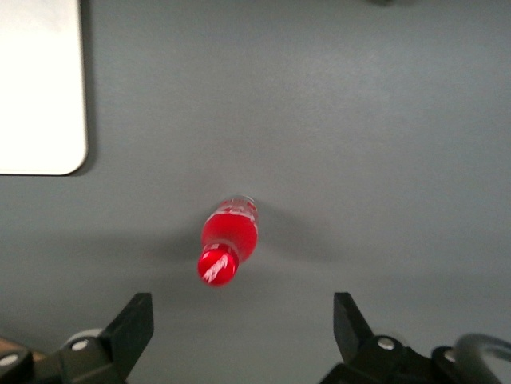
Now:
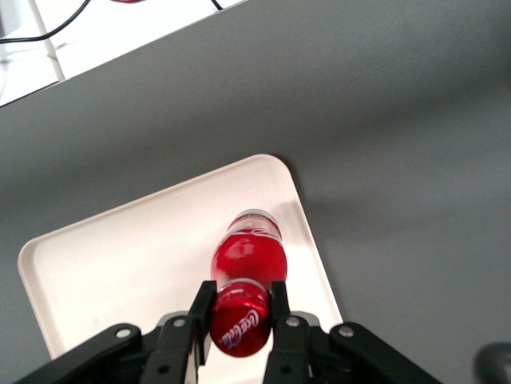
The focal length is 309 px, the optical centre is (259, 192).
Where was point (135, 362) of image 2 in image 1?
on the gripper
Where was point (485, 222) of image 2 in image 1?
[240, 90]
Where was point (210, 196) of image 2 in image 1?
out of view
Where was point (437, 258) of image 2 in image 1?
[187, 110]
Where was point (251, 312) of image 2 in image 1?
moved
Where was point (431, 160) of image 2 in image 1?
[212, 14]
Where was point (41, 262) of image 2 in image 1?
out of view
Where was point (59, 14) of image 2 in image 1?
out of view
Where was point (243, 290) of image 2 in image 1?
moved
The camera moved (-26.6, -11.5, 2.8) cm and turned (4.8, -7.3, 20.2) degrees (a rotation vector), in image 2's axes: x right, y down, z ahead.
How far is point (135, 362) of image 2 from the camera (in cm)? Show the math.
Match in image 1: it moves with the camera, so can't triangulate
Depth by eye ≈ 8.0 cm
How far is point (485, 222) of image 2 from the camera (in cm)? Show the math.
Match in image 1: (240, 90)
Lens distortion: small
Without the rotation = (240, 90) rotated by (-4.8, 7.3, -20.2) degrees = (250, 124)
Parallax in x = 250 - 485 = -235 px
Pixels from centre = 250 - 259 = -9 px
Depth = (focal length · move right - pixels from centre · move ahead) / parallax = (309 · (-26.6) - (-9) · 2.8) / (-235) = (-8219.4 - (-25.2)) / (-235) = -8194.2 / (-235) = 34.9 cm
